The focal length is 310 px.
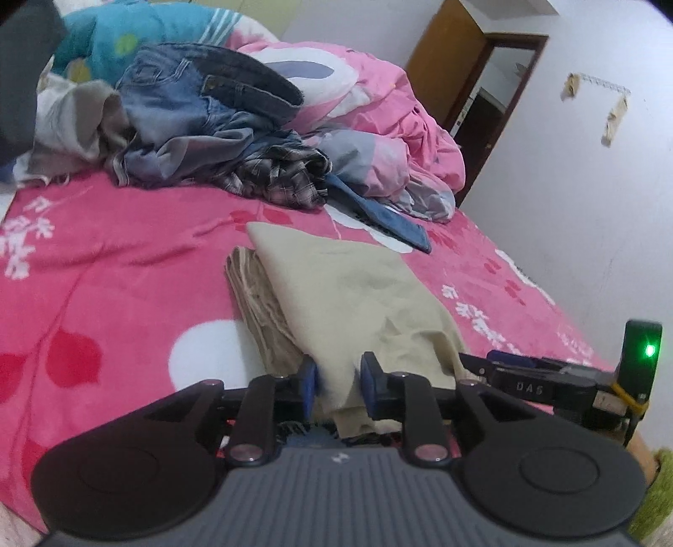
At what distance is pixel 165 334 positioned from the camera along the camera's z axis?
21.2 cm

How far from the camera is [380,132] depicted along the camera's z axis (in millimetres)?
814

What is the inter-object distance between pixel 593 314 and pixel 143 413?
68.24 inches

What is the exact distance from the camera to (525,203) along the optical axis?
1690 millimetres

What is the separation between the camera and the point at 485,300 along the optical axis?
54.1cm

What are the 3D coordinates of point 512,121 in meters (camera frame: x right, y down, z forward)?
(1.275, -1.221, 1.803)

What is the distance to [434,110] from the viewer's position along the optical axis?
241.2 centimetres

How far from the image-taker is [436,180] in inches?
36.31

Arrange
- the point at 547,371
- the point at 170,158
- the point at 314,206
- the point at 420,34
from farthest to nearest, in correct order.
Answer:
1. the point at 420,34
2. the point at 314,206
3. the point at 170,158
4. the point at 547,371

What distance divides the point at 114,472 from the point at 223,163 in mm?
507

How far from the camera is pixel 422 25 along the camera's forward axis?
1887mm

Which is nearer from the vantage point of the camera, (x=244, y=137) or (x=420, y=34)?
(x=244, y=137)

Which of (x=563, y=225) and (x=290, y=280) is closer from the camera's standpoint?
(x=290, y=280)

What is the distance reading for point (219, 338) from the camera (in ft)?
0.769

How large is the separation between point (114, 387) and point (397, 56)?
2821 mm

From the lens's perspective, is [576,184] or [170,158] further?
[576,184]

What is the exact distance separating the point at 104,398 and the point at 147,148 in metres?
0.377

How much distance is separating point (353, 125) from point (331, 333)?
0.692 metres

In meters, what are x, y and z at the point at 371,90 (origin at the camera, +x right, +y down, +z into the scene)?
(0.088, -0.520, 0.705)

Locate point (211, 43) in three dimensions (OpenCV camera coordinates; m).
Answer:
(-0.294, -0.571, 0.521)

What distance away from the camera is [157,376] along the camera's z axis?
0.599ft

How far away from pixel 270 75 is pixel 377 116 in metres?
0.429

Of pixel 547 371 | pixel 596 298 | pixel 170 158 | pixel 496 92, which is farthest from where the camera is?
pixel 496 92
